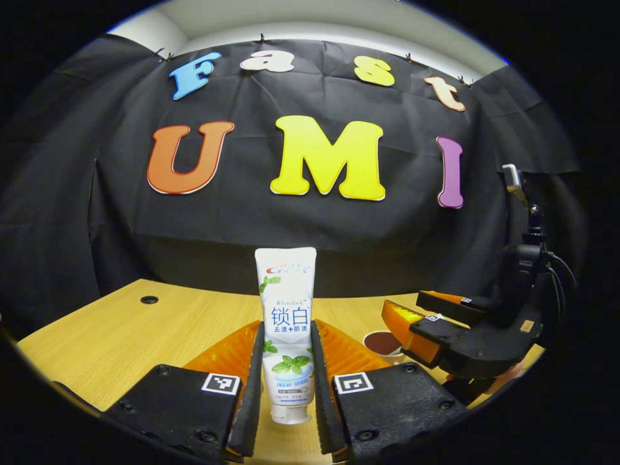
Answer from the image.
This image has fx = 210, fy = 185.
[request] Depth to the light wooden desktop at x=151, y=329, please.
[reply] 301 millimeters
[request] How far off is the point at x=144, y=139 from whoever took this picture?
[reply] 466 millimeters
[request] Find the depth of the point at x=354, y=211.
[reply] 621 millimeters
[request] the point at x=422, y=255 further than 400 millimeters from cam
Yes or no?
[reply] Yes
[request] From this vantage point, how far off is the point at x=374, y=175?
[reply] 622 millimeters
